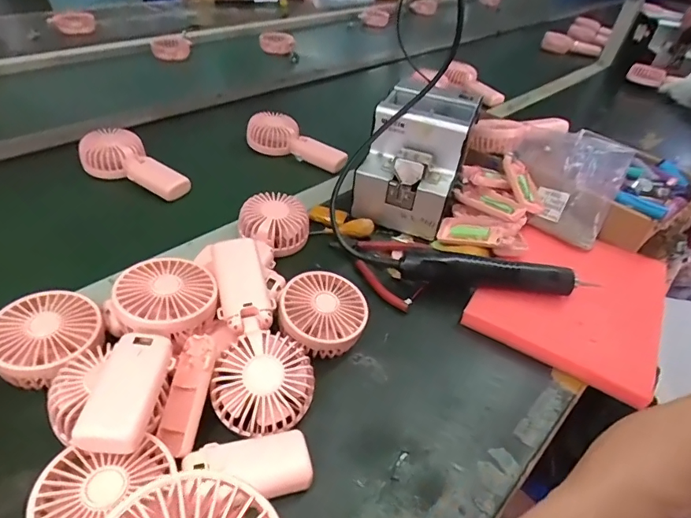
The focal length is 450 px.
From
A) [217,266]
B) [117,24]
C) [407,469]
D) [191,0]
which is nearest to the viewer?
[407,469]

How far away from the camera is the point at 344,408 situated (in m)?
0.42

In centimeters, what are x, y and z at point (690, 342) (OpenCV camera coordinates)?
(55.5, 13.5, 72.7)

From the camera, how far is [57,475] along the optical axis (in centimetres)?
30.6

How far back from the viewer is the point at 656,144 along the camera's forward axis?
0.90 meters

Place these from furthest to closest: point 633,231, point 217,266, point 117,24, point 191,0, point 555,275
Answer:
point 191,0, point 117,24, point 633,231, point 555,275, point 217,266

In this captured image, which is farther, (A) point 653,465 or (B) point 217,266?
(B) point 217,266

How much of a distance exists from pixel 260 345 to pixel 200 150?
62.9 cm

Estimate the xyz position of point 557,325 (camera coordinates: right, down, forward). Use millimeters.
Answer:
(238, 75, 507)

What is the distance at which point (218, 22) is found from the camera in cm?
143.4

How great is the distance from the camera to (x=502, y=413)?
0.42 m

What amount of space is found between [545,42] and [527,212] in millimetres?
914

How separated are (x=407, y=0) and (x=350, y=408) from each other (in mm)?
1657

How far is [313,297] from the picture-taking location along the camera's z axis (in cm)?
45.0

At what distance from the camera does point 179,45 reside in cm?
105.5

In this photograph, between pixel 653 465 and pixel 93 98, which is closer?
pixel 653 465

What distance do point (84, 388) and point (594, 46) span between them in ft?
4.87

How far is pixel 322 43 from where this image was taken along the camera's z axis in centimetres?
155.7

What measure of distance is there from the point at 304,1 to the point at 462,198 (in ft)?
4.22

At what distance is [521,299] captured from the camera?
1.717 ft

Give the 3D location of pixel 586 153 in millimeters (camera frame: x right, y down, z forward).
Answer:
(313, -137, 586)

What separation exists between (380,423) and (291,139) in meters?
0.50

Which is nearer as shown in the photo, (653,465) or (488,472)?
(653,465)
